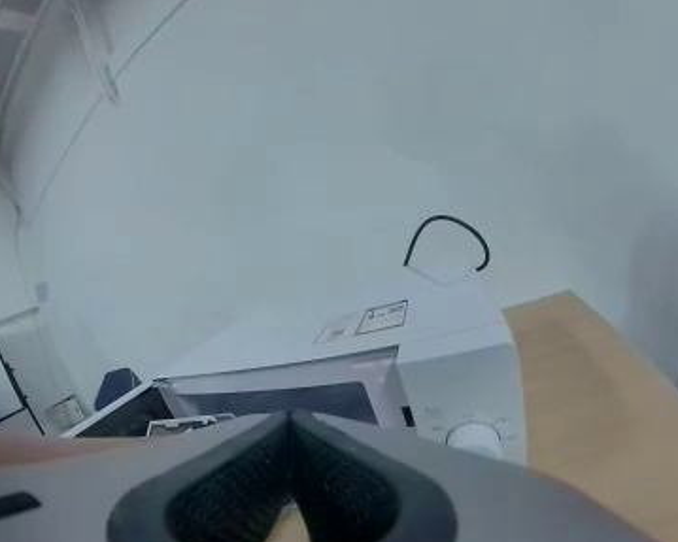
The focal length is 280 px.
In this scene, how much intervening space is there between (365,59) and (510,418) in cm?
78.1

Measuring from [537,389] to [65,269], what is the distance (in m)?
2.067

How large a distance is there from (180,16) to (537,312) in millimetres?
1412

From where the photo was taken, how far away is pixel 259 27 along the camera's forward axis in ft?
2.169

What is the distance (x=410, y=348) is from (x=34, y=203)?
90.47 inches

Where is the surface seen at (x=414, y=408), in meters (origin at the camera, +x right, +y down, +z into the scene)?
(0.054, 0.096, 0.189)

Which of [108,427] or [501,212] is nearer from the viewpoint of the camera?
[108,427]

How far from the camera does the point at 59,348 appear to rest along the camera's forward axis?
4.731 ft

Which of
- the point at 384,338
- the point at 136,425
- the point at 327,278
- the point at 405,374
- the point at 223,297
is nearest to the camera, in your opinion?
the point at 405,374

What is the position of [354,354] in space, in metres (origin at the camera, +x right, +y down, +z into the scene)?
(0.013, 0.066, 0.224)

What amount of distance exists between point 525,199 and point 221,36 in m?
0.987

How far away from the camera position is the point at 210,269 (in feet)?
2.968

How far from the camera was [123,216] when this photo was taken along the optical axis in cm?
97.1

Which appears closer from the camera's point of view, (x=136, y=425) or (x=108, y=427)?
(x=108, y=427)

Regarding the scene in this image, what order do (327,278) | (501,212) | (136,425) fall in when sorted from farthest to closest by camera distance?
(327,278) → (501,212) → (136,425)

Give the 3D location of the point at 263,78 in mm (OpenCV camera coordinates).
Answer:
(-203, -556, 701)

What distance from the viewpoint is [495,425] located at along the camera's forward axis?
6.88 inches

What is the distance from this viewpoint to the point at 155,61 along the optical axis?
2.519 ft

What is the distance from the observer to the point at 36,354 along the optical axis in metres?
1.297

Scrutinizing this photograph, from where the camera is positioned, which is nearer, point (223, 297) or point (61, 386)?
point (223, 297)

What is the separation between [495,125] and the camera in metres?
0.595

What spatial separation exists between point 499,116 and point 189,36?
0.986 meters

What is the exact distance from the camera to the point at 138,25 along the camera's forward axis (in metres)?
0.746
